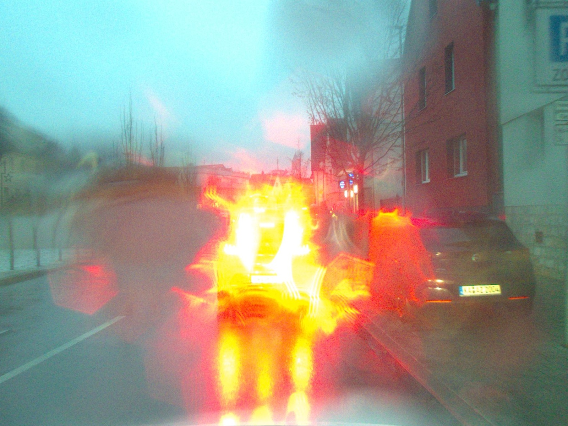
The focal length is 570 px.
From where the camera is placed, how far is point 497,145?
1521 centimetres

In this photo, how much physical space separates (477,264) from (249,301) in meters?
3.73

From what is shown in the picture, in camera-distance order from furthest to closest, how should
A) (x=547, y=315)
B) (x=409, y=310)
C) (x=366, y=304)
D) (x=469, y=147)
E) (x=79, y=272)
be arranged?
(x=469, y=147)
(x=79, y=272)
(x=366, y=304)
(x=409, y=310)
(x=547, y=315)

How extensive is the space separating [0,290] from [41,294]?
1.31 m

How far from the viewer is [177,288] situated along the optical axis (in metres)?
11.9

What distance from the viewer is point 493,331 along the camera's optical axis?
735cm

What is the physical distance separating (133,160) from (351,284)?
765 inches

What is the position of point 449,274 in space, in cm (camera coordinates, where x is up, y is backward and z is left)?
(-75, -742, -212)

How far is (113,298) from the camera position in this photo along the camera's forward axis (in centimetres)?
1037

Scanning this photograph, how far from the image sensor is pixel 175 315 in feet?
29.0

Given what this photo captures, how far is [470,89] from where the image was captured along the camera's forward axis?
16.4 metres

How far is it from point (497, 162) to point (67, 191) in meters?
71.9

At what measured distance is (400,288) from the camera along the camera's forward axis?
326 inches

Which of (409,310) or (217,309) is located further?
(217,309)

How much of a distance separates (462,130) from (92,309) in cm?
1206

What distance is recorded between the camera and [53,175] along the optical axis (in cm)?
6255

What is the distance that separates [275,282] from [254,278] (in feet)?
1.14

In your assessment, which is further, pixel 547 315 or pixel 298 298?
pixel 298 298

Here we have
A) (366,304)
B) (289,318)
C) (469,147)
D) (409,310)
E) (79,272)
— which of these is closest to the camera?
(409,310)

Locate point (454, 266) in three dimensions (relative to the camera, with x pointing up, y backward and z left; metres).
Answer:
(-0.65, -7.44, -2.19)

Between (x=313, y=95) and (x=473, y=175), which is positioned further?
(x=473, y=175)

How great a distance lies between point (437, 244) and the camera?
24.6ft

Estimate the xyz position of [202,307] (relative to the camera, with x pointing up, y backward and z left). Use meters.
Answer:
(-1.49, -9.43, 1.35)
